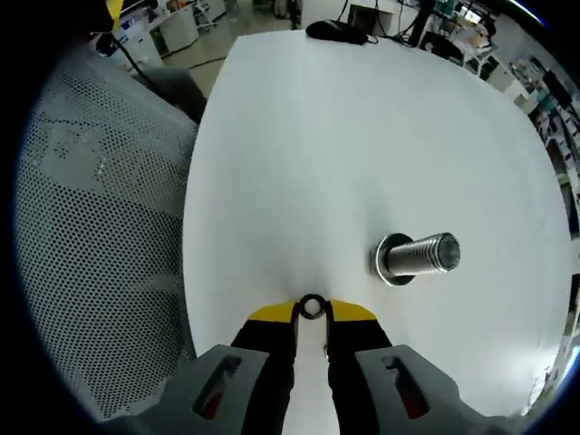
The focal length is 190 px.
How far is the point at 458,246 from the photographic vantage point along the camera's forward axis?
6.7cm

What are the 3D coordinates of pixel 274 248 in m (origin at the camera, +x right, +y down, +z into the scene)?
(-0.020, 0.022, 0.134)

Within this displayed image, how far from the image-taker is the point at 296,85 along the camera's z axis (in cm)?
18.3

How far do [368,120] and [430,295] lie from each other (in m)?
0.175

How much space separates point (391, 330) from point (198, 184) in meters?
0.199

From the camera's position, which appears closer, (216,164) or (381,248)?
(381,248)

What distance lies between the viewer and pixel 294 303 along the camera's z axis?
0.102 m

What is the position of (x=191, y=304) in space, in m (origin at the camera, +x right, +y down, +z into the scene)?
(-0.087, 0.068, 0.121)

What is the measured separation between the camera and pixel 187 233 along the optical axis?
13.7 centimetres

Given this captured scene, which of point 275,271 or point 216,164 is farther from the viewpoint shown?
point 216,164

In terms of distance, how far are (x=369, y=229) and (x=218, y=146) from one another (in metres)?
0.151

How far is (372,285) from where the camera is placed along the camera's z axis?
127 mm

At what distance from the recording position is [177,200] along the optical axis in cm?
15.7

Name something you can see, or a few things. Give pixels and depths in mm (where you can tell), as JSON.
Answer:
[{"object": "threaded stud", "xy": [419, 256], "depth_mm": 80}, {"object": "mesh chair", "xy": [100, 227]}, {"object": "washer", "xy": [312, 306], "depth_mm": 123}, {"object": "white tabletop", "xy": [362, 136], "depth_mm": 162}]

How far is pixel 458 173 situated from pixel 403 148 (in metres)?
0.075

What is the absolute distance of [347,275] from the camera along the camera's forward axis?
12.9cm

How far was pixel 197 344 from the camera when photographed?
0.366 ft
